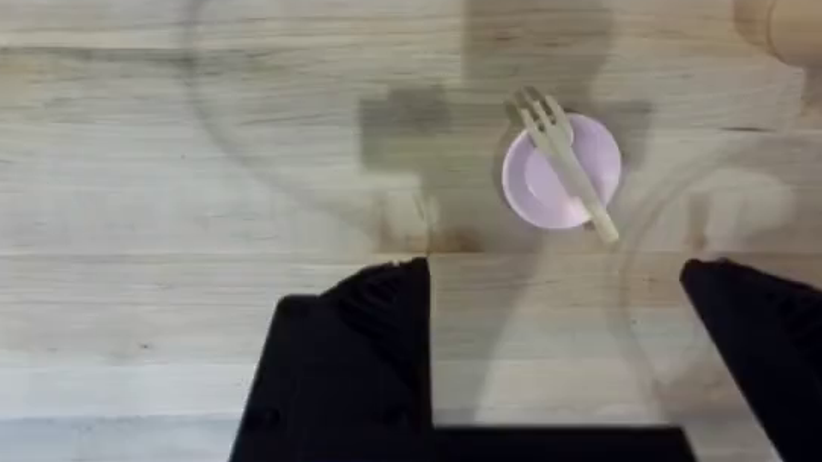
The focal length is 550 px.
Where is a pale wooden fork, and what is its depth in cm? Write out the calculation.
Pixel: (546, 120)
Endpoints: (528, 89), (612, 242)
Apparent span = sqrt((612 - 528)^2 + (242 - 89)^2) = 175 px
Physical span: about 11.8 cm
Depth = focal length * physical span / apparent span = 550 * 11.8 / 175 = 37.1 cm
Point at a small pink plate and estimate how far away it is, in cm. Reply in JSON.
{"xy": [535, 193], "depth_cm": 37.9}
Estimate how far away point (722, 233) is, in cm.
40.1
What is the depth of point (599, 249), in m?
0.402
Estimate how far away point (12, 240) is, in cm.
38.1
